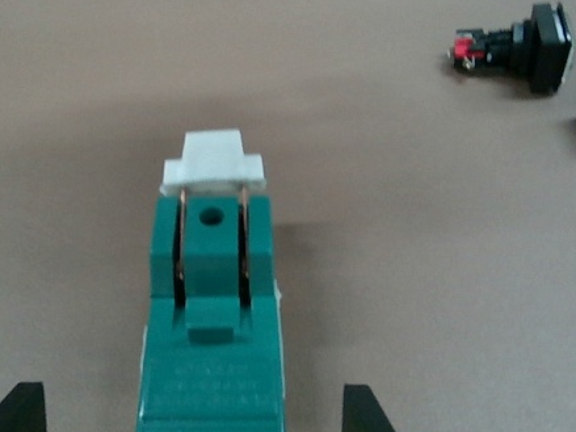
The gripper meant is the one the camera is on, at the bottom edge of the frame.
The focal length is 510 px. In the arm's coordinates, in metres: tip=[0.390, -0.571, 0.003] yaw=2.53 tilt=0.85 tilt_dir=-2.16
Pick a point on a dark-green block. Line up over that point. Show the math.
Dark-green block: at (210, 399)
Where the gripper would land: (193, 413)
Offset right in the image ~ 0.006 m
Offset up in the image ~ -0.004 m
Image right, in the arm's axes = (cos(yaw), sin(yaw)) = (cos(2.53), sin(2.53)) = (-0.819, 0.574)
Image up, in the arm's axes = (-sin(yaw), cos(yaw)) = (-0.574, -0.819)
Move = offset right * image right + offset up * image up = 0.006 * (-0.819, 0.574) + (-0.004) * (-0.574, -0.819) = (-0.003, 0.007) m
New position = tip + move = (0.390, -0.571) + (-0.003, 0.007) = (0.387, -0.564) m
Length of the move = sqrt((-0.003)**2 + 0.007**2) = 0.008 m
Lined up before the move (within 0.02 m)? 0.008 < 0.02, so yes
